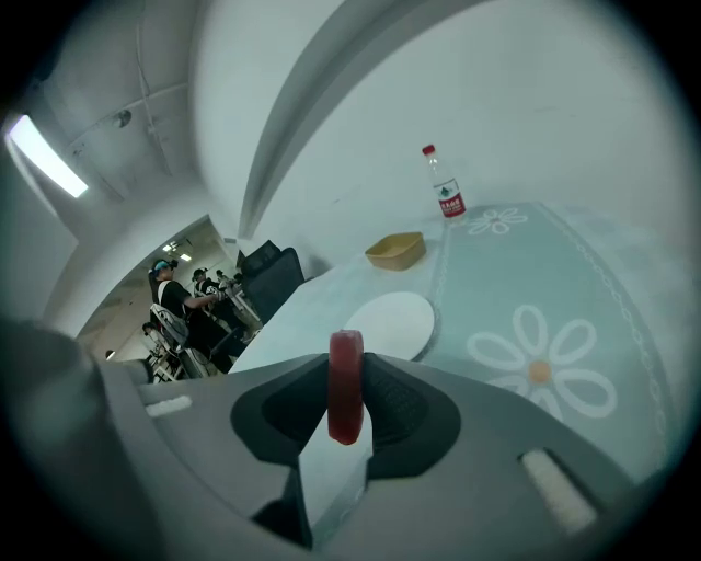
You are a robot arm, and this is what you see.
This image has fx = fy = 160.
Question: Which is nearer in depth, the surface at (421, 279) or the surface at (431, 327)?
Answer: The surface at (431, 327).

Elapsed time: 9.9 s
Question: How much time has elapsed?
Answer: 9.9 seconds have elapsed.

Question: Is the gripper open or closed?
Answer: The gripper looks closed around a red object.

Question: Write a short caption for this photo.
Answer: A gripper holds a red object over a table with a flowered cloth, while people stand in the background.

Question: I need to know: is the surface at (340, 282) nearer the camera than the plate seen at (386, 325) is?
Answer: No.

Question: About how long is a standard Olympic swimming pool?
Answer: 50 metres

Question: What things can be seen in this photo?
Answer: A gripper with a red object, a white round plate, a yellow container, a bottle with a red cap, a flowered table covering, a dark chair and some people in the background.

